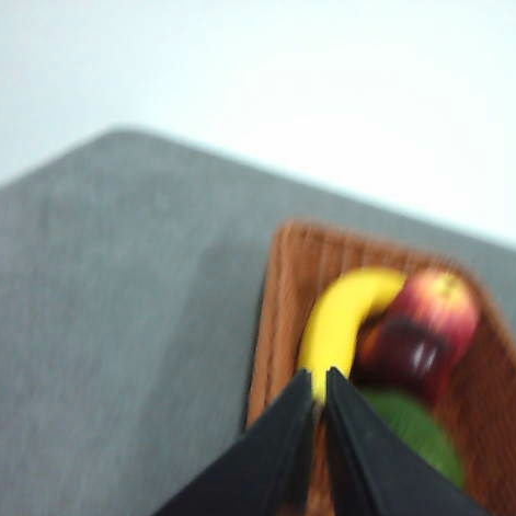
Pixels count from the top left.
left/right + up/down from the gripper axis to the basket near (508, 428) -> right 12.4 cm, then down 14.6 cm
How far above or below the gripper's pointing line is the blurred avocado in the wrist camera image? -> down 10.4 cm
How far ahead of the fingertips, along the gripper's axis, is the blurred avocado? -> 10.9 cm
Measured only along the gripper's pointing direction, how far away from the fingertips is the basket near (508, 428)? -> 16.5 cm
